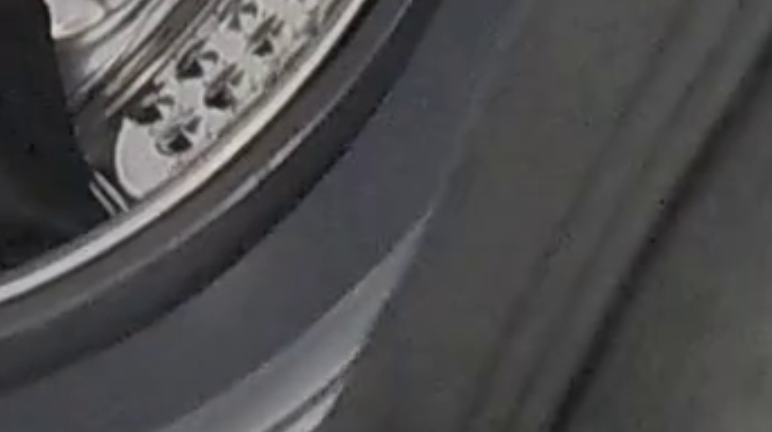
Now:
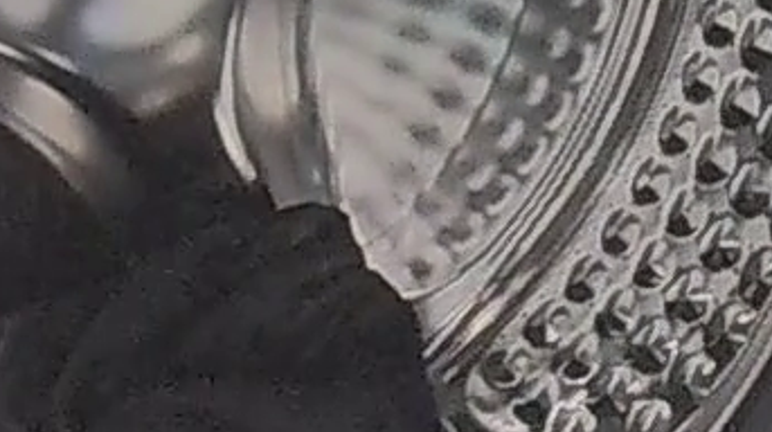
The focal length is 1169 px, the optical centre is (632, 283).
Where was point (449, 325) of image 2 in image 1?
[96, 71]
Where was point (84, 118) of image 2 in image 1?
out of view
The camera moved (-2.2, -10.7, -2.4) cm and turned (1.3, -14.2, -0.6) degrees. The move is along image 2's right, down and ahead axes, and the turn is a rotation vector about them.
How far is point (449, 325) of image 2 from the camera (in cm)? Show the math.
Match in image 1: (96, 71)
Lens distortion: too large to triangulate
Depth ~ 52.2 cm
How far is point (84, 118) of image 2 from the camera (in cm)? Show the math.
Match in image 1: out of view, so can't triangulate
Depth ~ 39.4 cm
